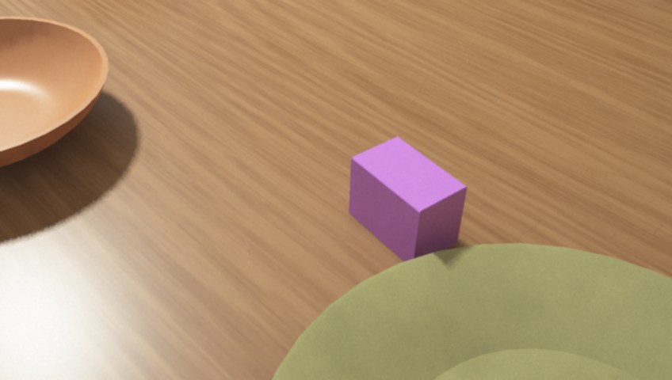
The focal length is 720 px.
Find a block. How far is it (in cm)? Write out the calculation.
Position in the image: (406, 199)
Edge pixels: (351, 162), (457, 240)
Size in pixels = sqrt((457 - 351)^2 + (240 - 162)^2) = 132 px
Physical size ≈ 6.2 cm
Distance from the camera = focal length * physical size / size in pixels = 720 * 6.2 / 132 = 33.8 cm
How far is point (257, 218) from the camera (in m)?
0.355
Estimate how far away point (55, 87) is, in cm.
43.0
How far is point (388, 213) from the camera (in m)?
0.329
